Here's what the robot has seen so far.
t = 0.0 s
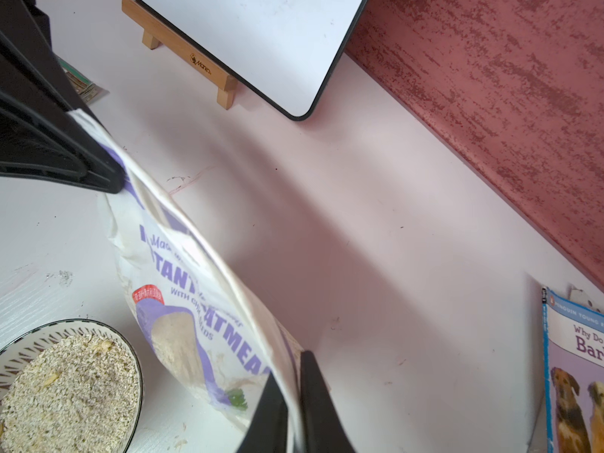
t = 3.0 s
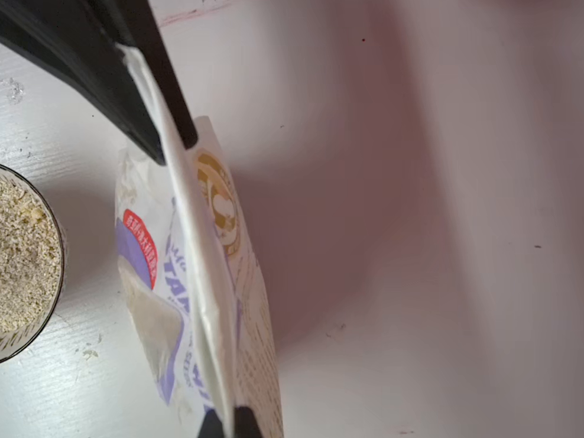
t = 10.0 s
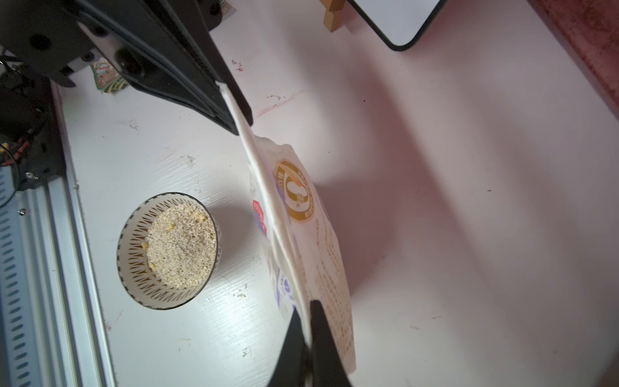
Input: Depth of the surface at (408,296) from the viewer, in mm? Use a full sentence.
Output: The camera sees the surface at (408,296) at a depth of 260 millimeters.
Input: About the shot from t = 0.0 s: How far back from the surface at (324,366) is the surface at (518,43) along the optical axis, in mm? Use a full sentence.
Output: Relative to the surface at (324,366), the surface at (518,43) is further back by 73 millimeters.
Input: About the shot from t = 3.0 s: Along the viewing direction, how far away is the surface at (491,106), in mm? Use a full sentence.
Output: By my estimate, the surface at (491,106) is 325 millimeters from the camera.
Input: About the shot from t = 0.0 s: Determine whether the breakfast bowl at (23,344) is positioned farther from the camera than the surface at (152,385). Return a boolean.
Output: false
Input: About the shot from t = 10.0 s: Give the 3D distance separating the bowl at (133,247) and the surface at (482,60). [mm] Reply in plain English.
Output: Straight-line distance, the bowl at (133,247) to the surface at (482,60): 505 millimeters.
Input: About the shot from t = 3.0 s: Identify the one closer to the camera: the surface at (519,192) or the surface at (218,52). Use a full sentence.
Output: Of the surface at (218,52) and the surface at (519,192), the one nearer the lens is the surface at (218,52).
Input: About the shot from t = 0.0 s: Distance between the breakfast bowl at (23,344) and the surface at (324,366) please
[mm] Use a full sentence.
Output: The vector from the breakfast bowl at (23,344) to the surface at (324,366) has a length of 255 millimeters.
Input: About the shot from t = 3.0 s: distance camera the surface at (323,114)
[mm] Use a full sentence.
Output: Looking through the camera, the surface at (323,114) is about 301 millimeters away.
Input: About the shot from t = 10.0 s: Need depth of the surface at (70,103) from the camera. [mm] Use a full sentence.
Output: By my estimate, the surface at (70,103) is 343 millimeters from the camera.
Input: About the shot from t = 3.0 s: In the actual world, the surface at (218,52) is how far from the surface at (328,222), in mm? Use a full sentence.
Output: The Euclidean distance from the surface at (218,52) to the surface at (328,222) measures 143 millimeters.
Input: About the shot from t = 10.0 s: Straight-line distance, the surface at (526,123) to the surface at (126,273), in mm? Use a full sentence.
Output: The Euclidean distance from the surface at (526,123) to the surface at (126,273) measures 515 millimeters.
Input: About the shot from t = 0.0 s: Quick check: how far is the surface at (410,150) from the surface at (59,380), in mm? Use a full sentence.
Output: The distance of the surface at (410,150) from the surface at (59,380) is about 485 millimeters.
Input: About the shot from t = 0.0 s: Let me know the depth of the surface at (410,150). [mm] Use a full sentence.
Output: The distance between the camera and the surface at (410,150) comes out to 427 millimeters.
